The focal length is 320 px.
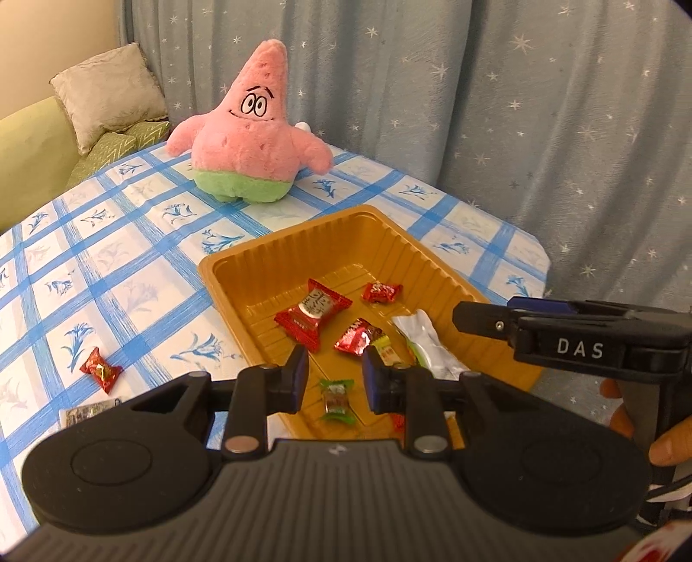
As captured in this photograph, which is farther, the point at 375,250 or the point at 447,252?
the point at 447,252

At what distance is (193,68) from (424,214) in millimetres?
967

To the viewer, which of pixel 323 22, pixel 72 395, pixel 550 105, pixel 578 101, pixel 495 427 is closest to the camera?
pixel 495 427

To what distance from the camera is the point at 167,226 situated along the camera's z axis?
1.410ft

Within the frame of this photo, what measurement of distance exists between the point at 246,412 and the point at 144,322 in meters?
0.309

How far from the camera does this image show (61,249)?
0.375 m

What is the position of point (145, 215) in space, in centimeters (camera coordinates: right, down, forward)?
(-30.6, -9.3, 44.8)

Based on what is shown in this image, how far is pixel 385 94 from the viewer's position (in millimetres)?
556

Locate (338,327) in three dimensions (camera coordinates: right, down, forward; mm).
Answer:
(2, 56, 334)

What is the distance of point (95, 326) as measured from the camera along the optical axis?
0.974 ft

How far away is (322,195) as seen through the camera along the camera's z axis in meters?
0.527

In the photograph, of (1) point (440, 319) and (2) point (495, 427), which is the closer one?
(2) point (495, 427)

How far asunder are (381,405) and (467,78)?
0.613 metres

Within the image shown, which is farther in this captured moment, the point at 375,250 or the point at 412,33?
the point at 412,33

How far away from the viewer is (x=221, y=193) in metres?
0.448

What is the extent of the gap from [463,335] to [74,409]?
1.287 ft

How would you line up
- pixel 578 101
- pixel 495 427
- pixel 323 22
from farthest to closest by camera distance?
pixel 323 22 > pixel 578 101 > pixel 495 427

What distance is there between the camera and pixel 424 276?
33.5 centimetres

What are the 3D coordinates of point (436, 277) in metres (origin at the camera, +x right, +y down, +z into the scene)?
(0.103, 0.004, 0.324)

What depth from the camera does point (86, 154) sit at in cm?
89.0

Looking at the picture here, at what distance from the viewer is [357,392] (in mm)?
282

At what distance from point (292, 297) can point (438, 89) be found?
0.428 metres

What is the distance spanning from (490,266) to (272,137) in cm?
36.0
